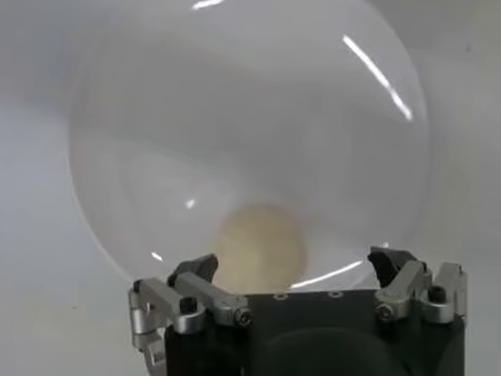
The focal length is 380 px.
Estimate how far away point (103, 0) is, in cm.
33.5
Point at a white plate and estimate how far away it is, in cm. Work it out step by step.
Location: (250, 100)
Endpoints: (73, 108), (426, 132)
Apparent size = sqrt((426 - 73)^2 + (132 - 108)^2) = 354 px
Physical size: about 32.7 cm
Depth = focal length * physical size / apparent size = 380 * 32.7 / 354 = 35.1 cm
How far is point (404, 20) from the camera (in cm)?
37.1
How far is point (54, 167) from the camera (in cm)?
33.1
